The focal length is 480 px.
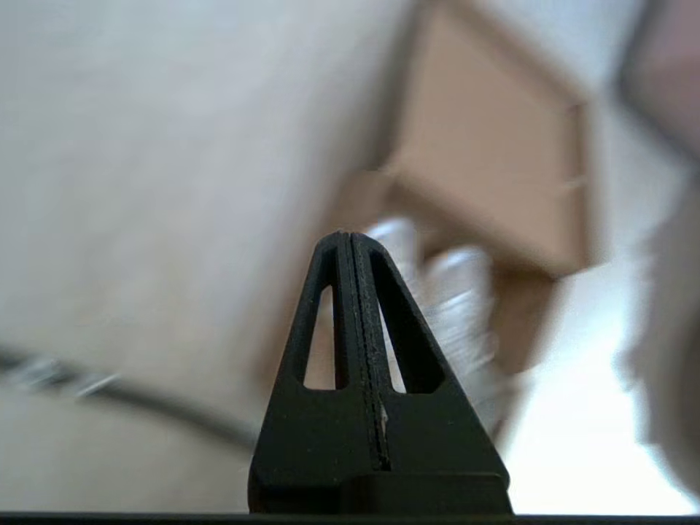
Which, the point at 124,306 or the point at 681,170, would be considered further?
the point at 681,170

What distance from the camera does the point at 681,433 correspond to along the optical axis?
3.574 feet

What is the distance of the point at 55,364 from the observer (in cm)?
52.2

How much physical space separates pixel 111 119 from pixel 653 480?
1.230 meters

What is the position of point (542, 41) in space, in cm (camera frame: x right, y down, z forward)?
(31.8, -36.7, 82.0)

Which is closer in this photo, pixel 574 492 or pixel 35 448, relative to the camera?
pixel 35 448

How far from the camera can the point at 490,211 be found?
0.642 m

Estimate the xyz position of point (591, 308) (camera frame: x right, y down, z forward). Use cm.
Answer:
(44.7, 8.7, 92.2)

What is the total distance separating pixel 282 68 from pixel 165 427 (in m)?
0.490

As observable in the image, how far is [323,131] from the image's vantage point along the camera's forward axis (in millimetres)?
655

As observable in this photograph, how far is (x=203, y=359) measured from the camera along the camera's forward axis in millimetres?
601

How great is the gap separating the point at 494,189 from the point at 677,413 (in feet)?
2.570

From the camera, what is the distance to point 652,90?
2.897 ft

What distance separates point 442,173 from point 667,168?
0.636 m

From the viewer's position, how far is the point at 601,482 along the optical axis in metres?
0.975

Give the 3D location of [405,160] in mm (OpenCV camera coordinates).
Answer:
(66, -123, 581)

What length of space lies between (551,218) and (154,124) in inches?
21.74

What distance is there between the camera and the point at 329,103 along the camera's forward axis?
2.155ft

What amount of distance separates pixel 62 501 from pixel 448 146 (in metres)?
0.648

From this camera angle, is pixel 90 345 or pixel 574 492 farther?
pixel 574 492

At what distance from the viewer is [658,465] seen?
1058 millimetres
